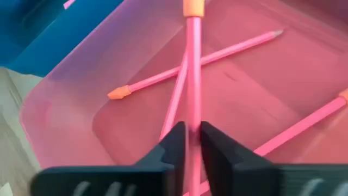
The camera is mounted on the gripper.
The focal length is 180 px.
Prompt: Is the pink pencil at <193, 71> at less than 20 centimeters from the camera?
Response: Yes

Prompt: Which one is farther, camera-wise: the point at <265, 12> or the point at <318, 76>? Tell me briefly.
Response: The point at <265, 12> sits farther back.

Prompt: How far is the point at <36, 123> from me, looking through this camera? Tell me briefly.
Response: The point at <36, 123> sits about 21.4 centimeters away.

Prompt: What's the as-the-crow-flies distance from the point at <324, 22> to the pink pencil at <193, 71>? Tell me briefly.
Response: Approximately 15.9 centimeters.

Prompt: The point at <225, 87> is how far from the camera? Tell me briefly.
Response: Close to 17.2 centimeters.

